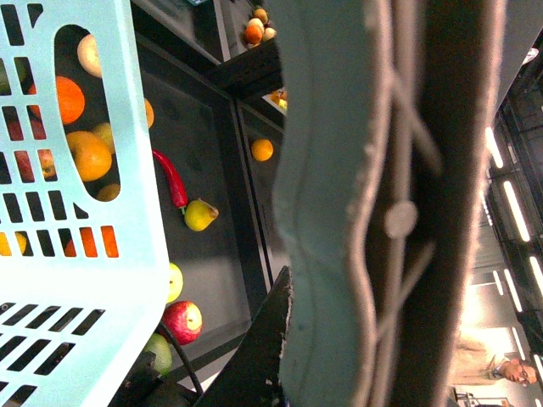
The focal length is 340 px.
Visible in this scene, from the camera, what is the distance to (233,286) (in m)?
0.90

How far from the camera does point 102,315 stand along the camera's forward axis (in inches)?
8.80

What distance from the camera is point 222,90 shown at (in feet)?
3.30

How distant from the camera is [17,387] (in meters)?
0.19

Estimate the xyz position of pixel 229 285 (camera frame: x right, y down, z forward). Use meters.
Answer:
(-0.107, 0.204, 0.880)

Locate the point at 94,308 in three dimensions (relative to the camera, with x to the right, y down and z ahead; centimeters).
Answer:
(-11.9, 6.9, 22.8)

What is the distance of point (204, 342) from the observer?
2.448 feet

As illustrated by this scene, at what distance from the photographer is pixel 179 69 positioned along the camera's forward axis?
2.685 ft

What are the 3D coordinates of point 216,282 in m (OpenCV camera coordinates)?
(-0.133, 0.188, 0.836)

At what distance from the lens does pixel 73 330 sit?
0.710 feet

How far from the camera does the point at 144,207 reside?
222 millimetres

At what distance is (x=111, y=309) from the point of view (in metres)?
0.22
